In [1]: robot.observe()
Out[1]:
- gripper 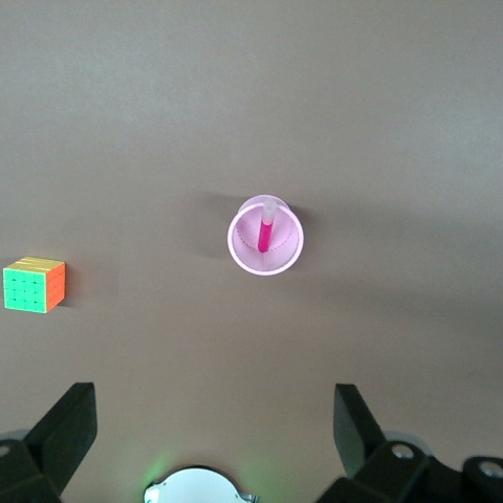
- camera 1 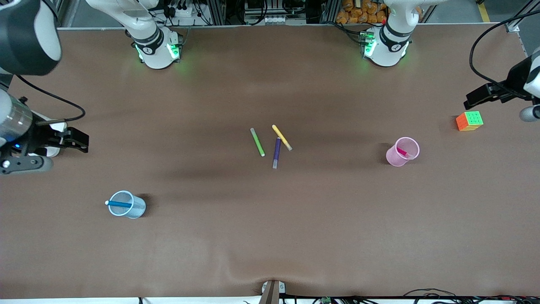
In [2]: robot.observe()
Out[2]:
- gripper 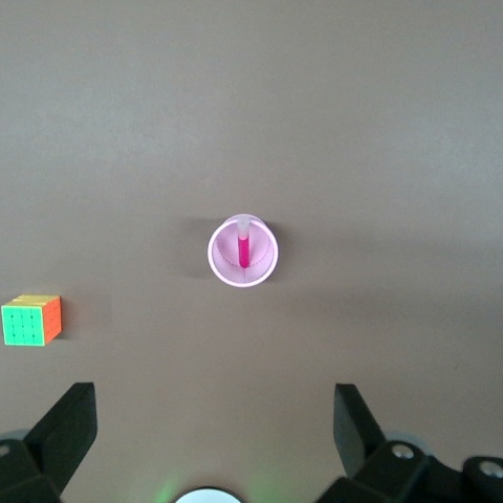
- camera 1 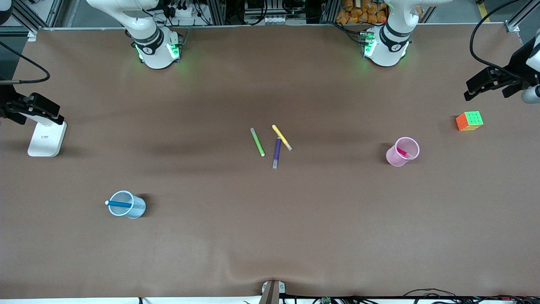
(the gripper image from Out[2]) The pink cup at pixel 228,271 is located 0.407m from the end effector's fingertips.
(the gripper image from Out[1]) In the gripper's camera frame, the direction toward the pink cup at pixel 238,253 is up.
